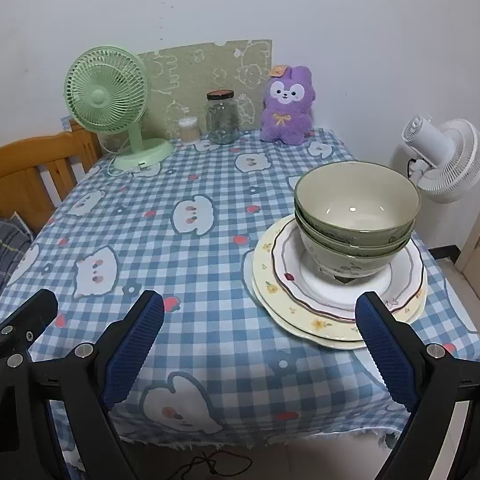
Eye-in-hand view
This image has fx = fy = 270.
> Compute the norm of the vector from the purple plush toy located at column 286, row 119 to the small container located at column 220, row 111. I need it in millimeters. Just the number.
167
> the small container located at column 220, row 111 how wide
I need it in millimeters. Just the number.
82
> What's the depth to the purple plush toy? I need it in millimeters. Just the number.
643
